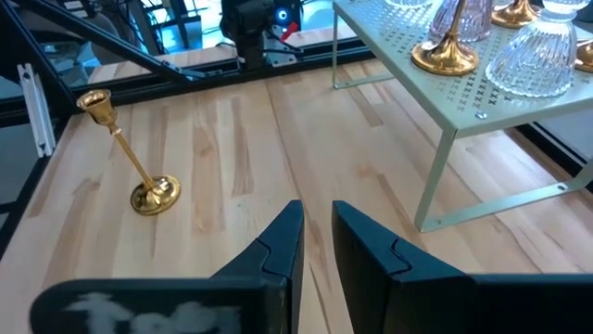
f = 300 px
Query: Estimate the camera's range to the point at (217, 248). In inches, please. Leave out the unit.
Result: 14.0
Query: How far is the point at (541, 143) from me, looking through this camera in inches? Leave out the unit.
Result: 16.6
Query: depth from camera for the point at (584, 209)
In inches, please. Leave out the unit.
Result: 14.0
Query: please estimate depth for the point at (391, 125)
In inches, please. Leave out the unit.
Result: 19.0
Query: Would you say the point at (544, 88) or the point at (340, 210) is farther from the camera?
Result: point at (544, 88)
